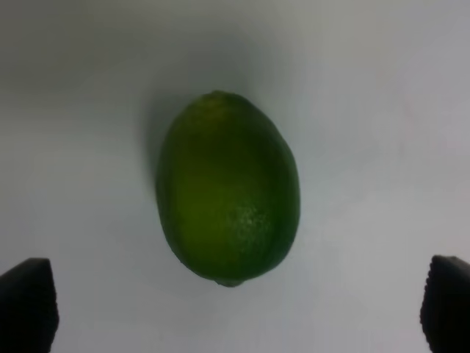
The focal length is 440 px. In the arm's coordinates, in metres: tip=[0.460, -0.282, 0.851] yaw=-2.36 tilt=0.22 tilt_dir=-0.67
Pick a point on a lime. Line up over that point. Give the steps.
Lime: at (228, 187)
Going straight down, the gripper lands at: (248, 238)
Offset right in the image ≈ -0.007 m
Offset up in the image ≈ 0.020 m
Image right, in the arm's axes = (cos(yaw), sin(yaw)) = (cos(-2.36), sin(-2.36)) = (-0.710, -0.704)
Image up, in the arm's axes = (-sin(yaw), cos(yaw)) = (0.704, -0.710)
Move = offset right × image right + offset up × image up = -0.007 × (-0.710, -0.704) + 0.020 × (0.704, -0.710) = (0.019, -0.009) m
New position = tip + move = (0.460, -0.282) + (0.019, -0.009) = (0.479, -0.291) m
Distance to move = √(0.019² + (-0.009)²) = 0.021 m
Lined up before moving (within 0.02 m)? 0.021 ≥ 0.02, so no
